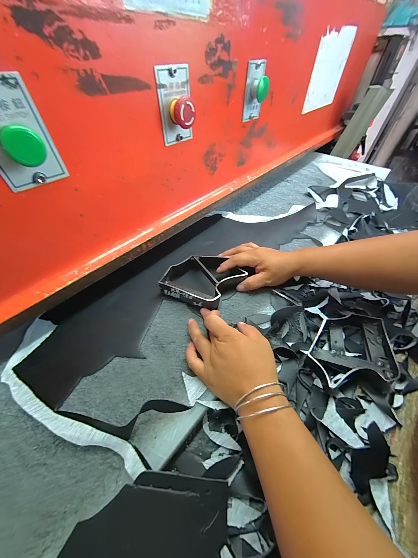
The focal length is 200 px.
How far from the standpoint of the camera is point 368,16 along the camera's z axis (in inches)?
24.07

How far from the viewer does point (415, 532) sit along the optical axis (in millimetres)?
182

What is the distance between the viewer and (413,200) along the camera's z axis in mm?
639

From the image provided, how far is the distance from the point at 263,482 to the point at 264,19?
2.142ft

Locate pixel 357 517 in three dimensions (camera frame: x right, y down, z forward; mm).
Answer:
(113, 181, 154)

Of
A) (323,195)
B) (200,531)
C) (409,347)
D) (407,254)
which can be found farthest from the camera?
(323,195)

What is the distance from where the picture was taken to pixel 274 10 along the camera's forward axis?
0.356m

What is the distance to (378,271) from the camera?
30.8cm

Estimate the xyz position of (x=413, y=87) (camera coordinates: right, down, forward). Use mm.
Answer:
(1352, -1263, 1338)

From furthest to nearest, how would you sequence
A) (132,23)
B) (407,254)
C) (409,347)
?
(409,347) > (407,254) > (132,23)

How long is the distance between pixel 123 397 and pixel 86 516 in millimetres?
102

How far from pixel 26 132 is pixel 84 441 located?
32.0 cm

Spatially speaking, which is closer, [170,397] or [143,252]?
[170,397]

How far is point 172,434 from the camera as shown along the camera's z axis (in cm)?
24.1

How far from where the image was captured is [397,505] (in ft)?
0.659

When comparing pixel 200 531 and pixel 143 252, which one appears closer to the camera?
pixel 200 531

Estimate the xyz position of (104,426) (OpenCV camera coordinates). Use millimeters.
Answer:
(-118, 167, 229)

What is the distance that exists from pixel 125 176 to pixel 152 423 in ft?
1.118

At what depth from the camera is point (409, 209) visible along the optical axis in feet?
1.981

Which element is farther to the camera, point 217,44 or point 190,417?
point 217,44

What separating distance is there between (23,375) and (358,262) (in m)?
0.514

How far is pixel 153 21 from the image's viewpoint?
236 mm

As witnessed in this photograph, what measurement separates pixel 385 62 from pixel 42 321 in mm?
1440
